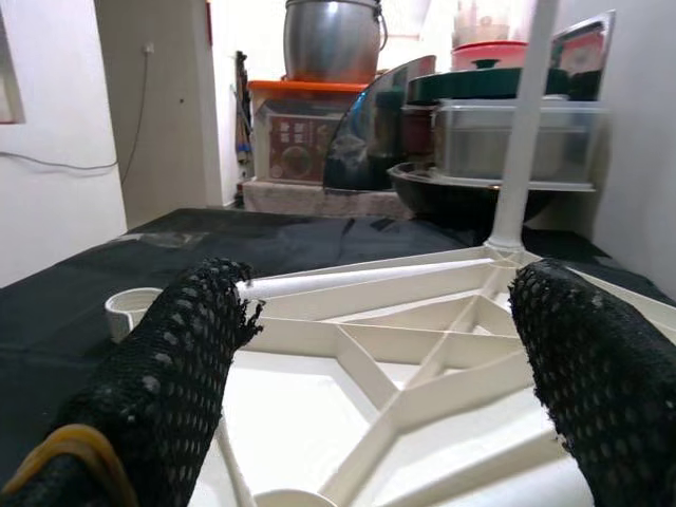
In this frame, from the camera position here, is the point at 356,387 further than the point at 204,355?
Yes

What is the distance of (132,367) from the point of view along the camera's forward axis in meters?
0.062

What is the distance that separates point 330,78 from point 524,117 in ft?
2.502

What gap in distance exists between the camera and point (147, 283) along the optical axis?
52.6 centimetres

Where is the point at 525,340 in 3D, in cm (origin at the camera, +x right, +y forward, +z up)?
(4.1, 9.5, -2.0)

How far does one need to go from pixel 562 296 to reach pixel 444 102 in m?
0.772

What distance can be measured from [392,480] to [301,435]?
70 millimetres

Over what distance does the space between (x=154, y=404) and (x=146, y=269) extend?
1.826 feet

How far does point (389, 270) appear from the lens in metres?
0.496

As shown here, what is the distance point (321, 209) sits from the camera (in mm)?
1195

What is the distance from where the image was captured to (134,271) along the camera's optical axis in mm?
558

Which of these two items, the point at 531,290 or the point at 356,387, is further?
the point at 356,387

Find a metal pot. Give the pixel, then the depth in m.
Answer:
(330,40), 1.158 m

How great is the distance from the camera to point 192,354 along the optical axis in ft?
0.233

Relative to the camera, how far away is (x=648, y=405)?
0.198ft

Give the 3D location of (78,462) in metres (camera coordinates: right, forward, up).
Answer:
(-0.033, 0.054, -0.027)

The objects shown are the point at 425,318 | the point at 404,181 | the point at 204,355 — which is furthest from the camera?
the point at 404,181

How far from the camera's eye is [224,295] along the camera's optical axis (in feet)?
0.287
